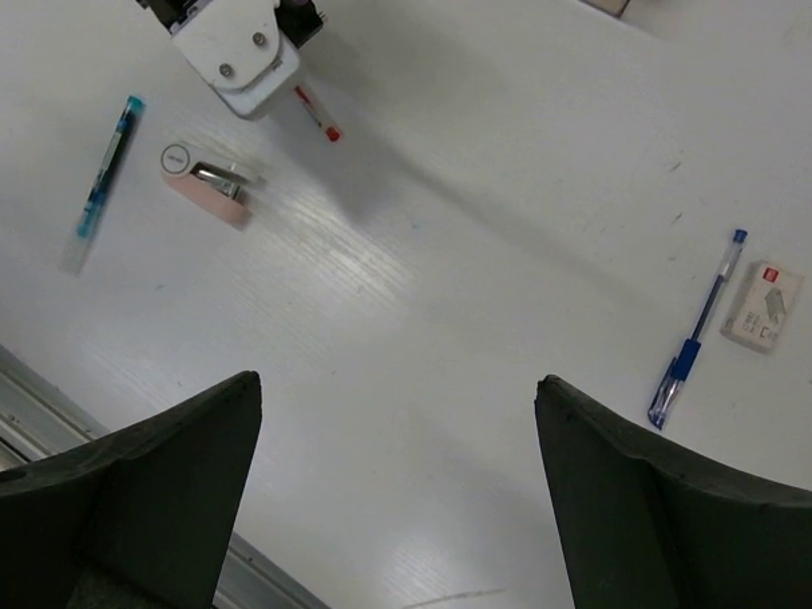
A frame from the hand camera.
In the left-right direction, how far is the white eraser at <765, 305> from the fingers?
24 centimeters to the right, more or less.

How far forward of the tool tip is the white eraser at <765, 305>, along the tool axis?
Around 15 centimeters to go.

